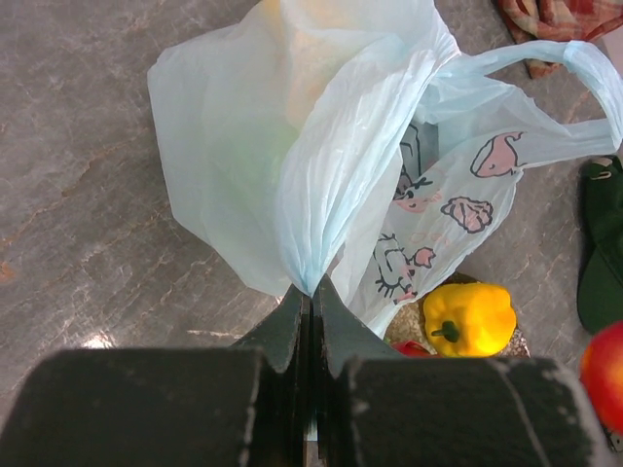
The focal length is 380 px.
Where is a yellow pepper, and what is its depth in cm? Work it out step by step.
Location: (470, 320)
Opposite edges: (425, 320), (516, 320)
Apparent size = 516 − 425 = 91 px
Physical size ≈ 8.6 cm
Depth = focal length × physical size / apparent size = 380 × 8.6 / 91 = 35.9 cm
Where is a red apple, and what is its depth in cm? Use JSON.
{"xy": [602, 360], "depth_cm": 24.1}
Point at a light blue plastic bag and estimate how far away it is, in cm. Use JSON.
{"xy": [334, 141], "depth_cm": 14.4}
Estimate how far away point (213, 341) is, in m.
0.321
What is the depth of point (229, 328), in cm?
32.7
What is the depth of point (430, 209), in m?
0.317
